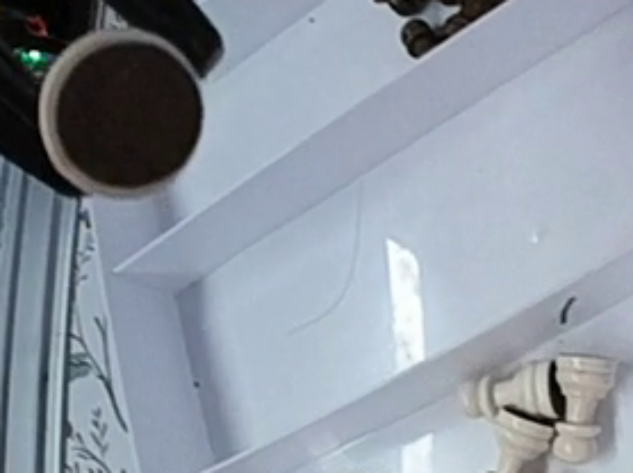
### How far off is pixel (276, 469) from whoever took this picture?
23.1 cm

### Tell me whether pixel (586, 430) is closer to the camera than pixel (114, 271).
Yes

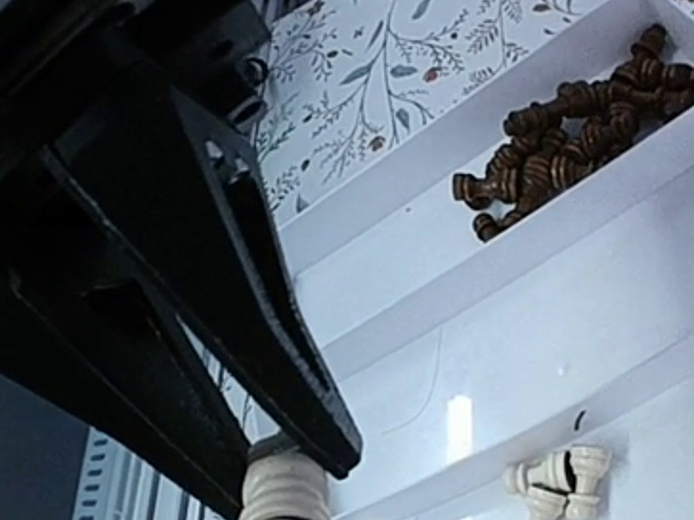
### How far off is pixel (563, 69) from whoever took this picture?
30.2 cm

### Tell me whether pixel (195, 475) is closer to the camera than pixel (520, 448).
Yes

